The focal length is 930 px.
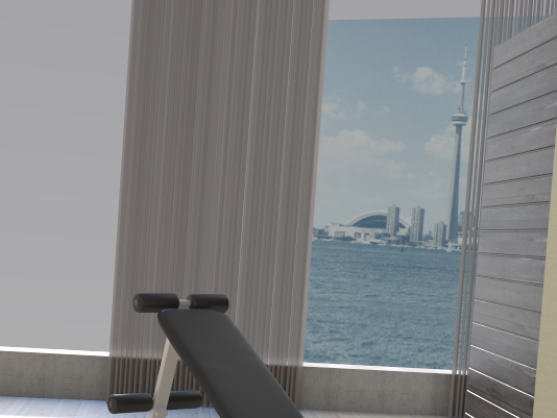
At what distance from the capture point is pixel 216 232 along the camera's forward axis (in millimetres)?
5357

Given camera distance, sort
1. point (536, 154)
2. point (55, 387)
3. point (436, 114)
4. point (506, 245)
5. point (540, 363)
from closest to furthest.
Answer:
1. point (540, 363)
2. point (536, 154)
3. point (506, 245)
4. point (55, 387)
5. point (436, 114)

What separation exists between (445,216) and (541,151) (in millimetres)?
30817

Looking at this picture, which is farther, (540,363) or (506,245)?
(506,245)

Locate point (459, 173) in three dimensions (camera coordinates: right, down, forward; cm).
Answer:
(678, -132, 3460)

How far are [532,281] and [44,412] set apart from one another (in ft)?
8.60

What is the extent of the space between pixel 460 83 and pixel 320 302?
9.98 metres

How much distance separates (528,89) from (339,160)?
32.0 metres

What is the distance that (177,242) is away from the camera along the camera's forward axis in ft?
17.5

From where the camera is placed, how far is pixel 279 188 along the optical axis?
17.8 ft

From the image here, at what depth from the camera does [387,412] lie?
552 cm

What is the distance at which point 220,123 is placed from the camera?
540 centimetres

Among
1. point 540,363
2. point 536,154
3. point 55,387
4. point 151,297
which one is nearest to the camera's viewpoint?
point 540,363

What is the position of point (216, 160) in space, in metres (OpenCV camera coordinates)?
(-0.35, -0.28, 5.37)

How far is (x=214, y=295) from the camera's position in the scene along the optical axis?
400cm

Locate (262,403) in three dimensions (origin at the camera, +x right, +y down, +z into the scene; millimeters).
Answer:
(-61, 735, 3449)

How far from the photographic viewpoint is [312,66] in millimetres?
5469

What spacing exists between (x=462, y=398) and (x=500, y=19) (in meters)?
2.29

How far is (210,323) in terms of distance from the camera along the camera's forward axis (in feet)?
12.5

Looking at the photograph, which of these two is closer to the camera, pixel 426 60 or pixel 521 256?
pixel 521 256

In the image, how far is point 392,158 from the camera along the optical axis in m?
35.6

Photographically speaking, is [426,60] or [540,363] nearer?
[540,363]

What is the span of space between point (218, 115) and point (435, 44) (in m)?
31.1
